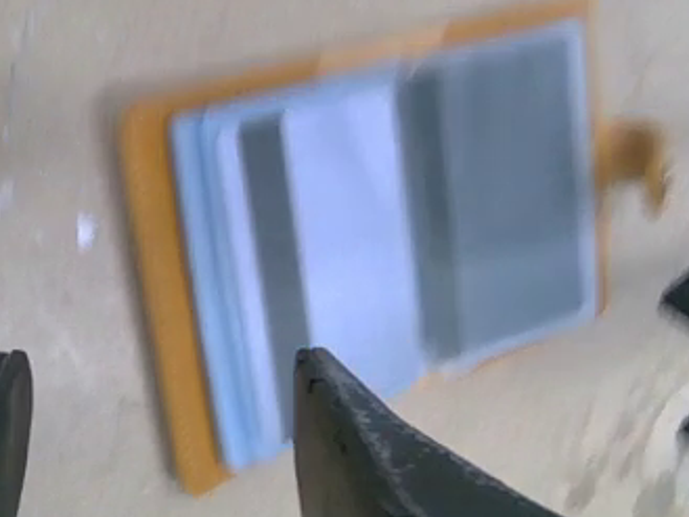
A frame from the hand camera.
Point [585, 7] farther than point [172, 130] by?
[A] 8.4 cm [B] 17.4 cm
[A] 8.4 cm

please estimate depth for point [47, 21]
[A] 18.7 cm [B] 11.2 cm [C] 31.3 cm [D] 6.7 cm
[A] 18.7 cm

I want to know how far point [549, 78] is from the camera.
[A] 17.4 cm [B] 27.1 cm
[B] 27.1 cm

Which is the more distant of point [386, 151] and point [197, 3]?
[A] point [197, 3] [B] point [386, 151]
[B] point [386, 151]

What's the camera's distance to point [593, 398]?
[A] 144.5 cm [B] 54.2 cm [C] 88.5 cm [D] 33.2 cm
[D] 33.2 cm

